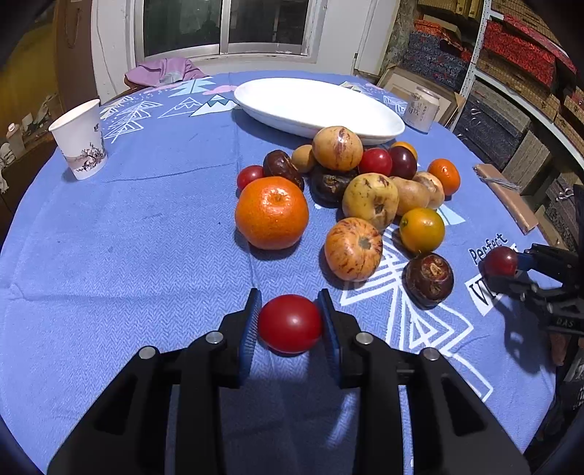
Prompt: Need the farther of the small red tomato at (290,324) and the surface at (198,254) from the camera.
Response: the surface at (198,254)

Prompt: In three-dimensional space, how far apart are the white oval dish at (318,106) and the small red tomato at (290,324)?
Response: 36.1 cm

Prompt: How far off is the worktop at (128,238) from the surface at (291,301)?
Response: 13.6 cm

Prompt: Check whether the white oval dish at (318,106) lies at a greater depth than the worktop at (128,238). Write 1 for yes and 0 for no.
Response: 1

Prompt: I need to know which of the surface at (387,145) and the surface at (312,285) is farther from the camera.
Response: the surface at (387,145)

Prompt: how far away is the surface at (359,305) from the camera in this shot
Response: 13.4 cm

